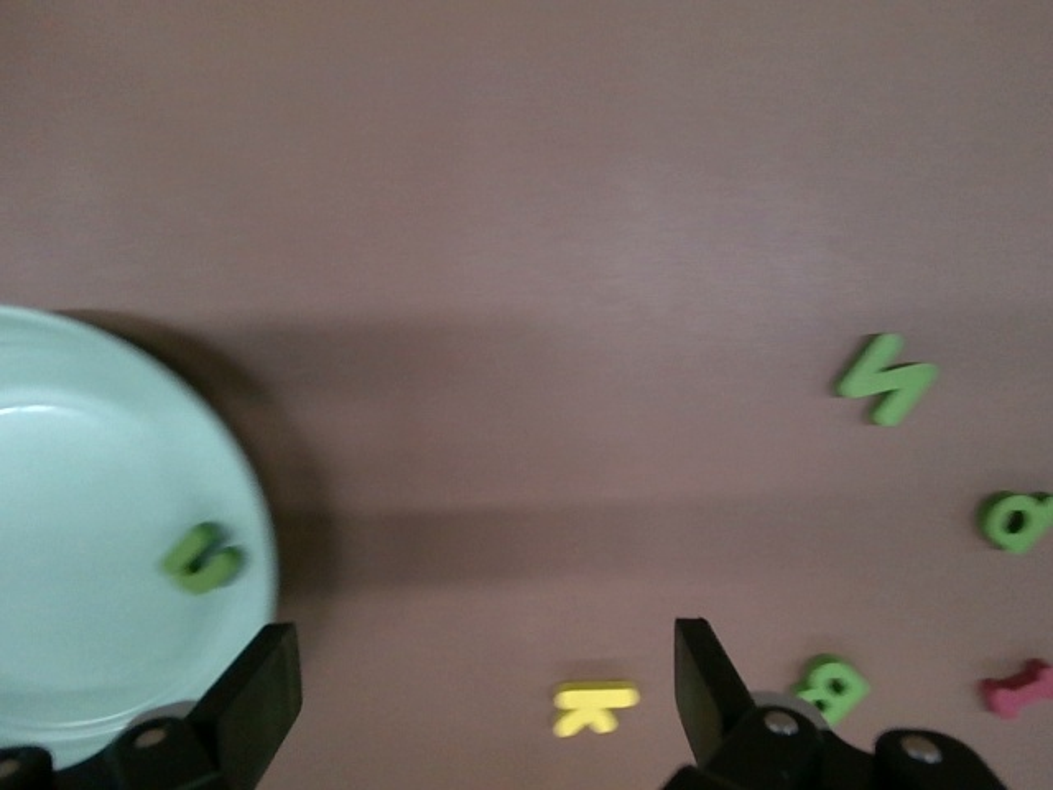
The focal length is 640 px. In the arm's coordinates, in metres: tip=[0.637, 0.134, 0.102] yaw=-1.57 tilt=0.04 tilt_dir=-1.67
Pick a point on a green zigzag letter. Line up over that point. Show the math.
Green zigzag letter: at (872, 374)
Spot straight below the gripper: (492, 509)
Gap right in the image: about 0.160 m
Gap up in the image: about 0.055 m
Image right, in the arm's axes = (cos(yaw), sin(yaw)) = (cos(-1.57), sin(-1.57)) = (0.001, -1.000)
Image up, in the arm's axes = (-sin(yaw), cos(yaw)) = (1.000, 0.001)
Move = gap right * image right + gap up * image up = 0.160 * (0.001, -1.000) + 0.055 * (1.000, 0.001) = (0.055, -0.160) m
Goal = tip + move = (0.637, 0.134) + (0.055, -0.160) = (0.692, -0.026) m
Length of the move = sqrt(0.055^2 + (-0.160)^2) = 0.169 m
Lined up before the move (within 0.02 m)? 0.169 >= 0.02, so no
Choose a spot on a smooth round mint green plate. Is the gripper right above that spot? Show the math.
Smooth round mint green plate: at (119, 460)
Spot straight below the gripper: (492, 509)
Gap right in the image: about -0.149 m
Gap up in the image: about 0.025 m
Image right, in the arm's axes = (cos(yaw), sin(yaw)) = (cos(-1.57), sin(-1.57)) = (0.001, -1.000)
Image up, in the arm's axes = (-sin(yaw), cos(yaw)) = (1.000, 0.001)
Move = gap right * image right + gap up * image up = -0.149 * (0.001, -1.000) + 0.025 * (1.000, 0.001) = (0.025, 0.149) m
Goal = tip + move = (0.637, 0.134) + (0.025, 0.149) = (0.662, 0.283) m
Length of the move = sqrt(0.025^2 + 0.149^2) = 0.151 m
Lined up (within 0.02 m)? 0.151 >= 0.02, so no
